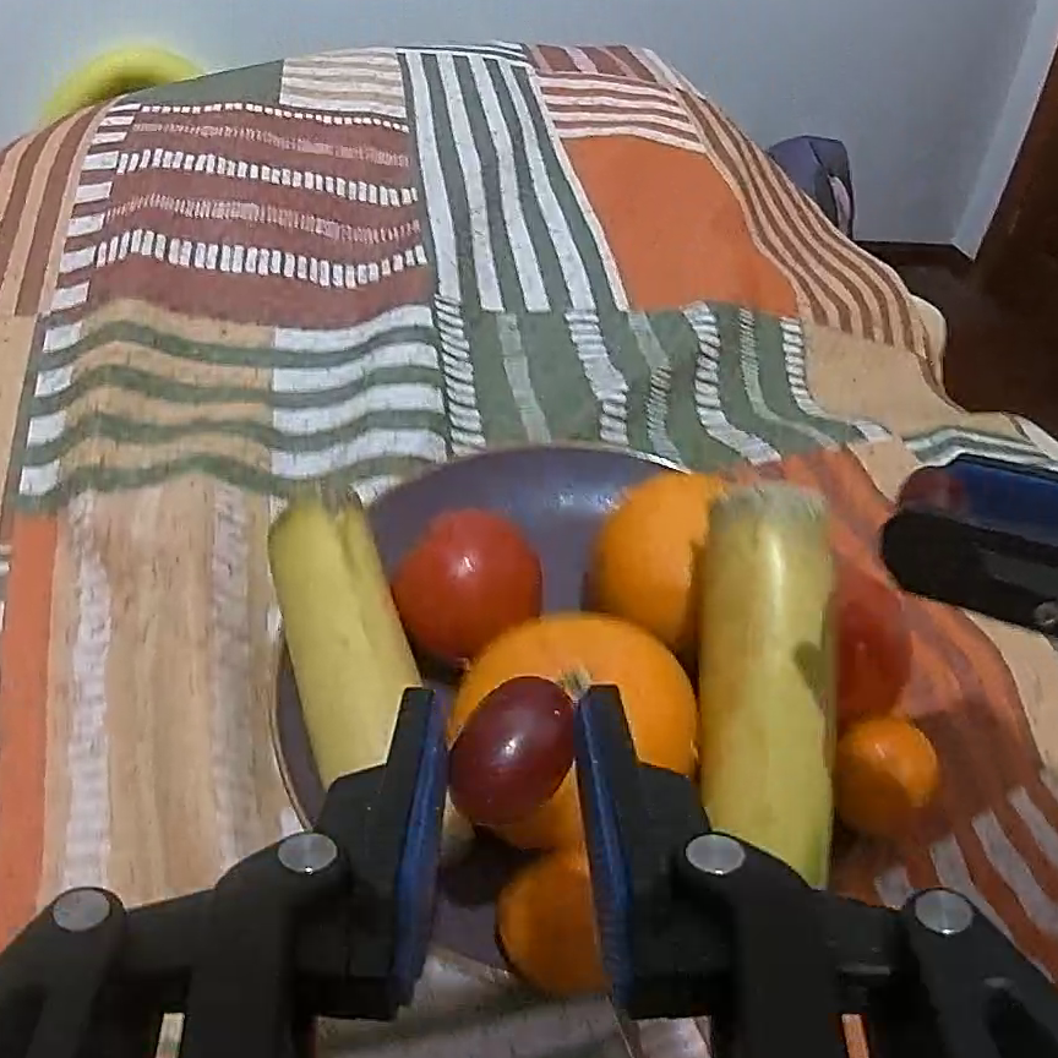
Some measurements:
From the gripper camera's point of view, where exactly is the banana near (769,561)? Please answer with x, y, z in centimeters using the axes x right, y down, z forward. (6.4, 1.0, 18.2)
